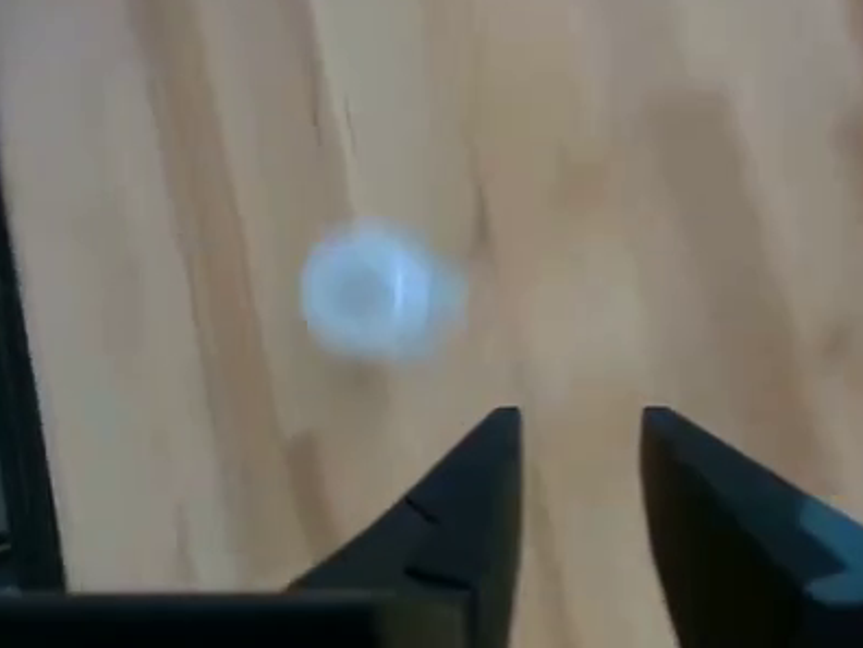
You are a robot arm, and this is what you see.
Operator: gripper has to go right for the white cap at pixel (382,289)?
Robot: nope
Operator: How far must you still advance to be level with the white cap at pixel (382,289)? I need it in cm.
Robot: roughly 7.8 cm
